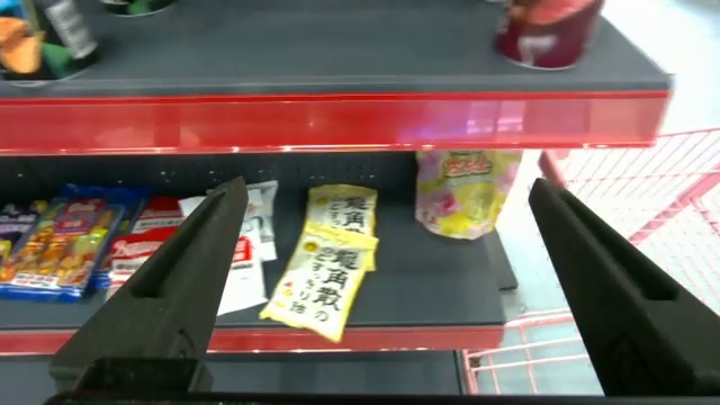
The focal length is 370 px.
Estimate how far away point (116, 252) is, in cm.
62.1
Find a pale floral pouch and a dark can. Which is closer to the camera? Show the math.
Pale floral pouch: at (465, 192), depth ≈ 61.6 cm
Dark can: at (45, 39), depth ≈ 24.3 cm
Depths: 24.3 < 61.6
Closer to the camera: dark can
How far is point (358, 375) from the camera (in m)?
0.883
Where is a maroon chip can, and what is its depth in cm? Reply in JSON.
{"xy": [545, 29], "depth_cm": 24.4}
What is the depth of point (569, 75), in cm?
25.1
